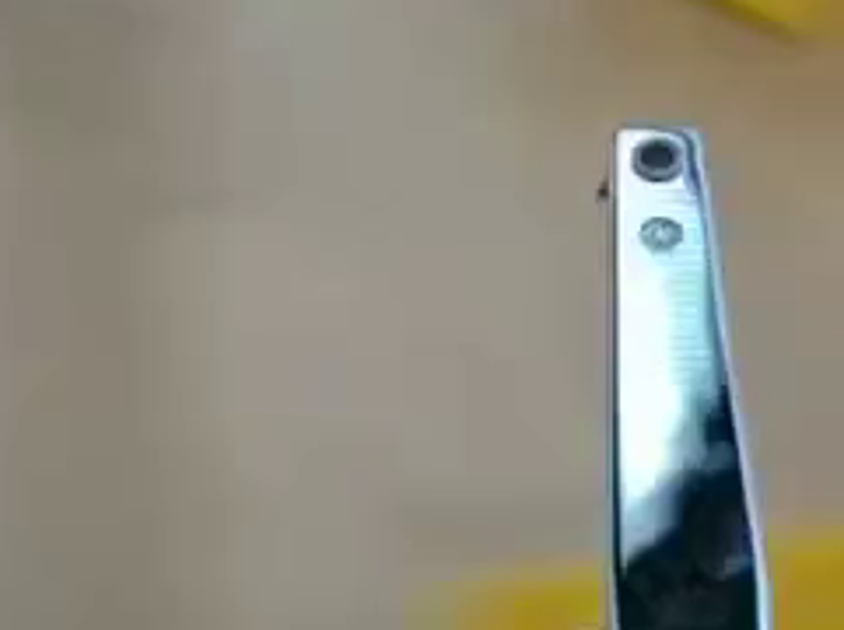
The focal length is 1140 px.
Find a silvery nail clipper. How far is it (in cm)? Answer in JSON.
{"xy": [674, 449], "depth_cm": 11.1}
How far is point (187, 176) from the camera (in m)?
0.32
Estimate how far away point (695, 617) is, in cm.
10.0
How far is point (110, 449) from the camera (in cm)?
27.3
